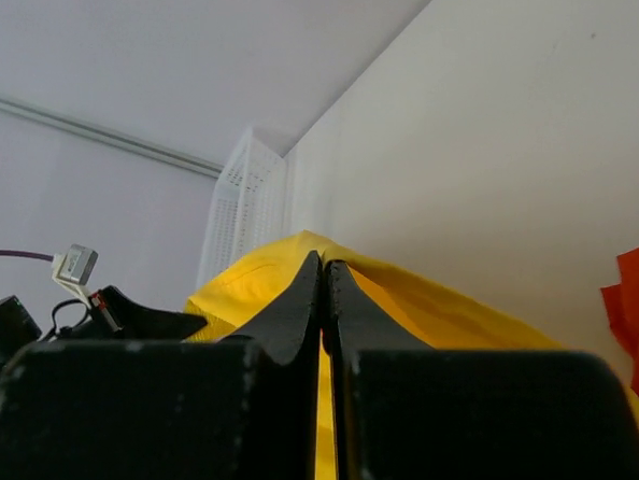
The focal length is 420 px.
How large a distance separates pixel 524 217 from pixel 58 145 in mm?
965

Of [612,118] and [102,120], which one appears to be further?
[102,120]

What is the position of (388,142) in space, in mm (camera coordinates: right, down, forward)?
(92, -130, 560)

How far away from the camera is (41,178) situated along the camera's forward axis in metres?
0.894

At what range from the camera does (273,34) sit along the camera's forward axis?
1.933 ft

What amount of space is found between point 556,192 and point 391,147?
0.876 feet

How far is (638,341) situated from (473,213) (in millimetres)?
184

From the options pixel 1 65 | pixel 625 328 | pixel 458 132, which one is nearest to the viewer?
pixel 625 328

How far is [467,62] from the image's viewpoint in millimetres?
450

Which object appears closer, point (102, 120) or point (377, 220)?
point (377, 220)

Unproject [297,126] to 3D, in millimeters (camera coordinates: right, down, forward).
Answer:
(-40, -204, 759)

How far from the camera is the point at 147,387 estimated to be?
3.6cm

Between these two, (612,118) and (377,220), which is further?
(377,220)

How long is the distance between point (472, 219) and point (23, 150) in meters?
0.937

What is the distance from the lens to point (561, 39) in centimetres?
34.7

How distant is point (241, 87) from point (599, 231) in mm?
571

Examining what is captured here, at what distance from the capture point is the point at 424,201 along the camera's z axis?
454 mm

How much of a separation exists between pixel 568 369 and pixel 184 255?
1017 millimetres

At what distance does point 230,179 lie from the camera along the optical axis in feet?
3.062

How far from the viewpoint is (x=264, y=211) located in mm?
849

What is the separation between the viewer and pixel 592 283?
270 mm

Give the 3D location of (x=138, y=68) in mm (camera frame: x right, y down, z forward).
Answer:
(-287, -271, 664)

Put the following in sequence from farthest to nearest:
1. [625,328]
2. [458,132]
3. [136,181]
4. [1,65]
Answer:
1. [136,181]
2. [1,65]
3. [458,132]
4. [625,328]
